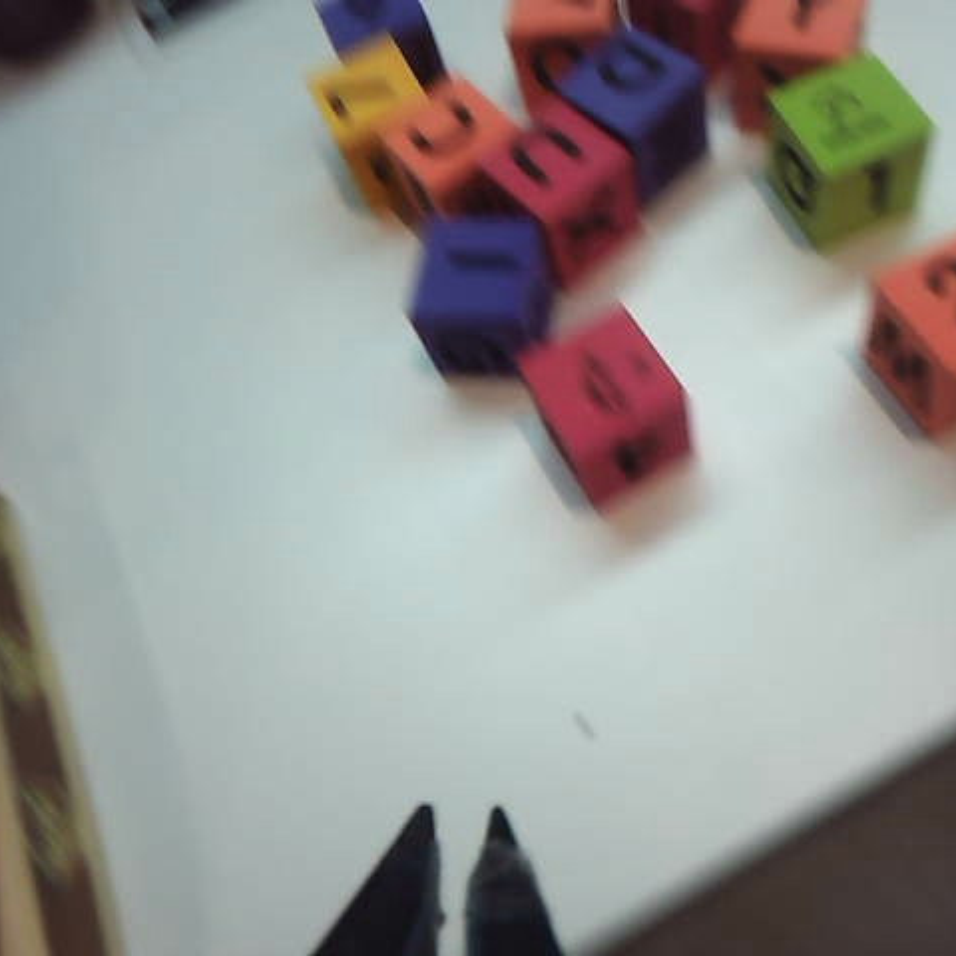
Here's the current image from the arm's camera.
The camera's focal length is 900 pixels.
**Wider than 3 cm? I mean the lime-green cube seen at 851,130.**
Yes.

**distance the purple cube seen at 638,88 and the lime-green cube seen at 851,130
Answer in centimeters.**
Around 9.8 cm, point to point.

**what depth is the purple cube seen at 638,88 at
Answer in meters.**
It's about 0.416 m away.

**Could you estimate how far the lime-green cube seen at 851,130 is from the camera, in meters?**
The lime-green cube seen at 851,130 sits about 0.383 m away.

